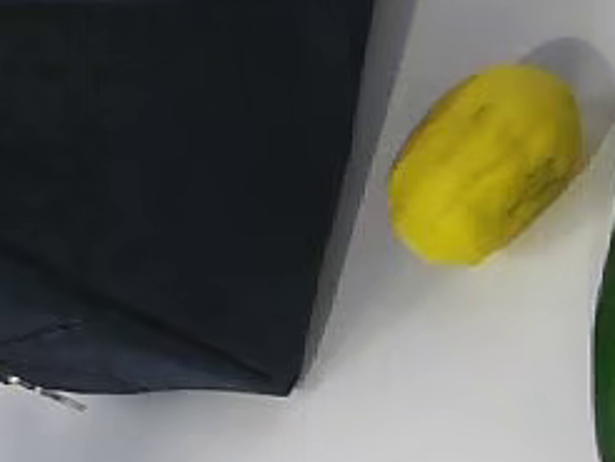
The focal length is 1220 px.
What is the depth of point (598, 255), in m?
0.37
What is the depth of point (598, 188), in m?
0.38
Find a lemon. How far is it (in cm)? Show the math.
Pixel: (496, 151)
Edge pixels: (405, 242), (564, 83)
Apparent span = √((564 - 405)² + (242 - 83)²) = 225 px
True span ≈ 6.8 cm
Depth = focal length × true span / apparent span = 1220 × 6.8 / 225 = 36.9 cm
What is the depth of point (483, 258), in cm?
38.2
